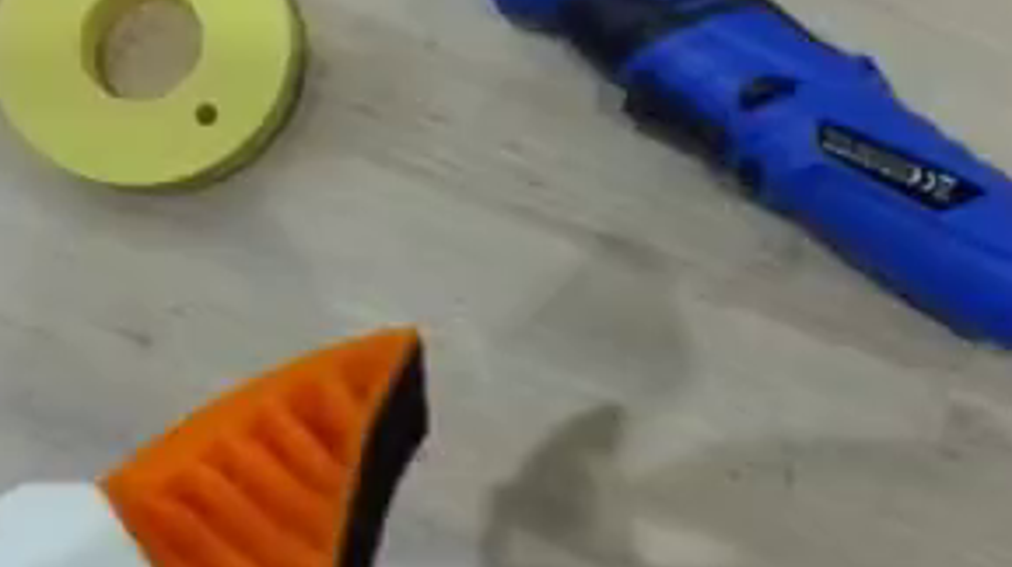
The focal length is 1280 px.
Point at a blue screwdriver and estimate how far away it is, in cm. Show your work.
Position in the image: (793, 113)
Edge pixels: (761, 200), (861, 56)
Span in pixels = √((861 − 761)² + (200 − 56)²) = 175 px
Real span ≈ 5.3 cm
Distance = focal length × real span / span in pixels = 1280 × 5.3 / 175 = 38.8 cm
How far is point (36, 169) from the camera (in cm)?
39.9
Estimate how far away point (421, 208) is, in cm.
40.6
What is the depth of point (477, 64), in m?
0.412
